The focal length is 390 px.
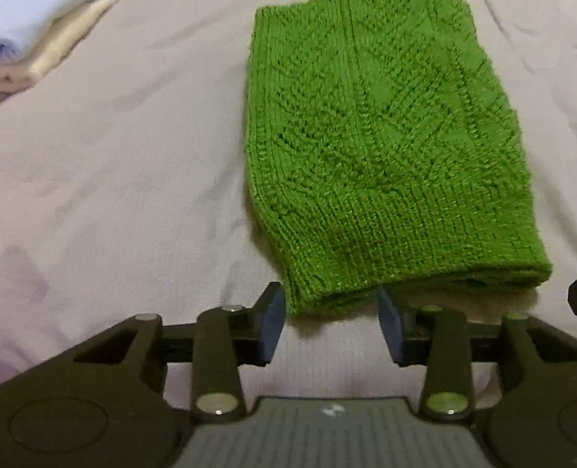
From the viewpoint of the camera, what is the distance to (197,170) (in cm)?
27.4

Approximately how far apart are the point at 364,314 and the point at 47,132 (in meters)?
0.307

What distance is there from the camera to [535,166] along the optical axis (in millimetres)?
269

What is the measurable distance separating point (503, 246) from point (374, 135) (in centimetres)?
10.3

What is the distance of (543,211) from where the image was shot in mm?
247

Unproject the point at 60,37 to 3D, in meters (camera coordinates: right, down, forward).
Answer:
(-0.288, -0.227, 0.373)

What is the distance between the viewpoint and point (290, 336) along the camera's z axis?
8.35 inches

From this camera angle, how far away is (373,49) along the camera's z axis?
0.881ft

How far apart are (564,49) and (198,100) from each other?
0.478 metres

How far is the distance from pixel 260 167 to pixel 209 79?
15.2 centimetres

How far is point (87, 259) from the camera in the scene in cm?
23.4

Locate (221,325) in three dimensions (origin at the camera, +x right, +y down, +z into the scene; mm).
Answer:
(-17, 23, 96)

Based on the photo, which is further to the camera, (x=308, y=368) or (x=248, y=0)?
(x=248, y=0)

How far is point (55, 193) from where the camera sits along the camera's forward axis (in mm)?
262

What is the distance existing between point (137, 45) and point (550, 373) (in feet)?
1.518

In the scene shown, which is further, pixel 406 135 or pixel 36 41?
pixel 36 41

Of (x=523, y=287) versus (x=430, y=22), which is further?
(x=430, y=22)

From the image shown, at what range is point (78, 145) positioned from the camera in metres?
0.289

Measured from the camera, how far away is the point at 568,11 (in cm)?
44.3

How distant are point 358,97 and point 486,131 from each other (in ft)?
0.292

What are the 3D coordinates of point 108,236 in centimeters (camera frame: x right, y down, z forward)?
(-12.1, 0.4, 24.3)

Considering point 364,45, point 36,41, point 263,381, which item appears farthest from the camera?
point 36,41

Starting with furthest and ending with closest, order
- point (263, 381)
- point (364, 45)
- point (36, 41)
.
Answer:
point (36, 41), point (364, 45), point (263, 381)
